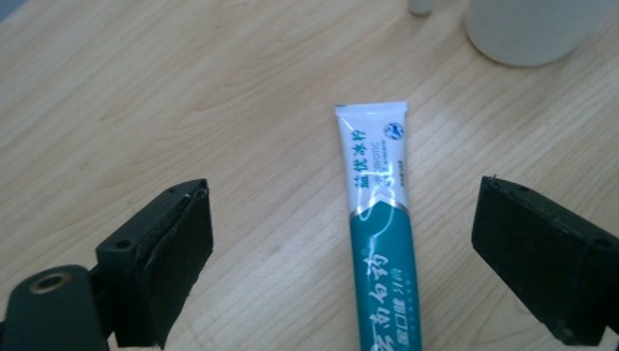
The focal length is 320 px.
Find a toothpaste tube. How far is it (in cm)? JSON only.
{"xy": [373, 127], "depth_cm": 19.9}
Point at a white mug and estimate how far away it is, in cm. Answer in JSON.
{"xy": [524, 32], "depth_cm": 17.5}
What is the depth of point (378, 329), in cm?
16.1
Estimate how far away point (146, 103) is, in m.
0.260
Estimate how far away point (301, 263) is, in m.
0.201
